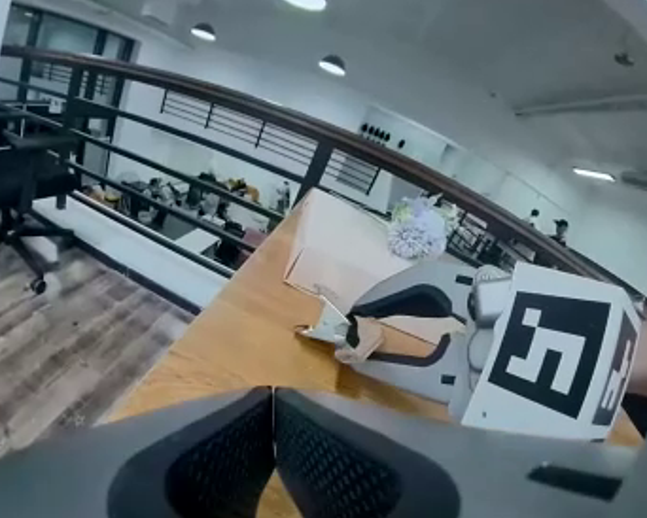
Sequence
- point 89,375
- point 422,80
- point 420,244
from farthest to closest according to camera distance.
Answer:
point 422,80, point 89,375, point 420,244

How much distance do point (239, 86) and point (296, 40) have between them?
178.1cm

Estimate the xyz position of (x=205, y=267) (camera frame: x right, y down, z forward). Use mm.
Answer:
(-583, 45, 1334)

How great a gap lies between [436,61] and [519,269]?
6.635m

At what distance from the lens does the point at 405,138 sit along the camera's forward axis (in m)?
7.274

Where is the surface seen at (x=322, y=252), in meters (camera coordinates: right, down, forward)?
(-0.001, -0.008, 0.329)

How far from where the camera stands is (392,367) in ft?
0.695

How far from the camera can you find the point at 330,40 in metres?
5.084

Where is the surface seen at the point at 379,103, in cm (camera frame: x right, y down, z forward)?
(133.8, -347.2, 597.6)

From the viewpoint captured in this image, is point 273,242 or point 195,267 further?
point 195,267

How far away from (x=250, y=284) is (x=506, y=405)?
0.257 metres

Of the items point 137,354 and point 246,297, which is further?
point 137,354

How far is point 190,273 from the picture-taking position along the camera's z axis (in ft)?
4.241

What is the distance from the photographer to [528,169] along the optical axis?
6.137m

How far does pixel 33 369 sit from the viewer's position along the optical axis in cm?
60.9

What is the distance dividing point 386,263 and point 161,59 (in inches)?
313.76

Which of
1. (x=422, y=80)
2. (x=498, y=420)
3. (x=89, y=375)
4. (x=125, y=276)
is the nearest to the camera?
(x=498, y=420)

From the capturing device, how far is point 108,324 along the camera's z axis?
3.033 ft

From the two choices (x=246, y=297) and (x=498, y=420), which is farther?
(x=246, y=297)

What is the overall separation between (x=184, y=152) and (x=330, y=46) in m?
4.479

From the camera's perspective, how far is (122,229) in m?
1.306

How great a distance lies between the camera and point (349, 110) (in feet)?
20.361

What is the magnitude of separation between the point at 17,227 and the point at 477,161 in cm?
804.3
